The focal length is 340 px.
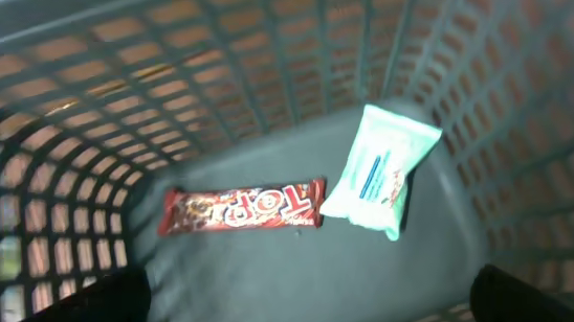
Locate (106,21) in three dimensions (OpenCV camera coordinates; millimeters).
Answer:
(-102, -79, 198)

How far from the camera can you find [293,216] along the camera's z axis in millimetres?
352

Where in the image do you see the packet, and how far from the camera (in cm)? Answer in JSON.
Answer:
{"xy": [381, 170], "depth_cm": 34.4}

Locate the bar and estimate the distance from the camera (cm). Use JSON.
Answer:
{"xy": [241, 207], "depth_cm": 36.3}

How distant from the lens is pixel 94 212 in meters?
0.342

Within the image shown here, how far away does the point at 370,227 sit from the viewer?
337 millimetres

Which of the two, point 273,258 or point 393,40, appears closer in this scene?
point 393,40

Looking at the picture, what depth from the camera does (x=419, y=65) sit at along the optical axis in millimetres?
319

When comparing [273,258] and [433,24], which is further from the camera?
[273,258]

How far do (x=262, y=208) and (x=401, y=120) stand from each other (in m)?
0.178

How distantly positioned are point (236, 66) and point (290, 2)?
0.068 m

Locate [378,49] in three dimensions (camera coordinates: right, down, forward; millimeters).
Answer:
(80, -98, 294)

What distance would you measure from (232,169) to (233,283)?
123 millimetres

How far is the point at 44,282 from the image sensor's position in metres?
0.268

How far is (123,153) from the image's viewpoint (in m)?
0.336

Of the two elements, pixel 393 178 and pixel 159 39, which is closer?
pixel 159 39

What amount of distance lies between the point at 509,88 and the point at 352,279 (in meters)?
0.225

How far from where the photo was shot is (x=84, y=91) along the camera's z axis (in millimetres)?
245

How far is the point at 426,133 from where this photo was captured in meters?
0.356

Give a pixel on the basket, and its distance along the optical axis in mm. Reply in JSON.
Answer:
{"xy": [286, 38], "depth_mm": 251}
